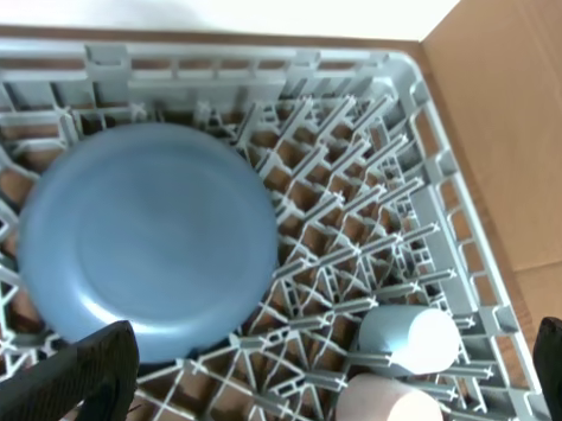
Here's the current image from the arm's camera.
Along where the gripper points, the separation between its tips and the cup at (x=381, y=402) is 16.6 cm.
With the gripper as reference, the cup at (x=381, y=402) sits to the right.
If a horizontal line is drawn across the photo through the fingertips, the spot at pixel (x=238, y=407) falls below it.
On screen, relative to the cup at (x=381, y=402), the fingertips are higher.
